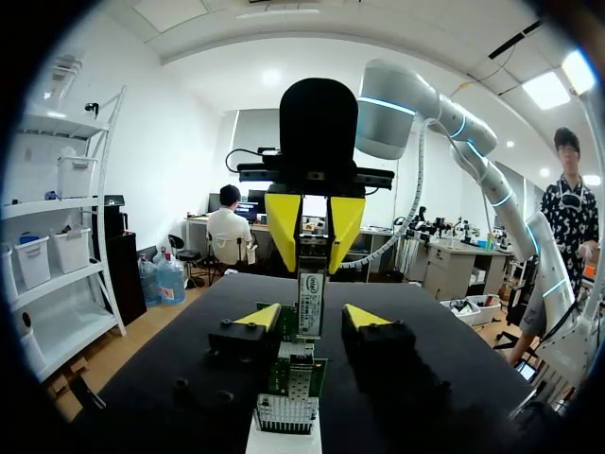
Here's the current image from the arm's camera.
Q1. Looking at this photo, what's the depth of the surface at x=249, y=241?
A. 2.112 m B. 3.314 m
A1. A

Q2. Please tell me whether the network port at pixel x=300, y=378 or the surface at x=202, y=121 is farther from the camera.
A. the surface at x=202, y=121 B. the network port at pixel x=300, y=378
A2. A

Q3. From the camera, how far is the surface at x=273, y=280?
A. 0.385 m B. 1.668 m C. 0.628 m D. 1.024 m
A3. C

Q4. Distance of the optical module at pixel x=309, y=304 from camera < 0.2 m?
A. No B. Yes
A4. B

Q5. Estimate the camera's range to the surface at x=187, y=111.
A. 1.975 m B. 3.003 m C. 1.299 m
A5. A

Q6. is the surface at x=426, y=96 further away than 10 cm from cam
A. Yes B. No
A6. A

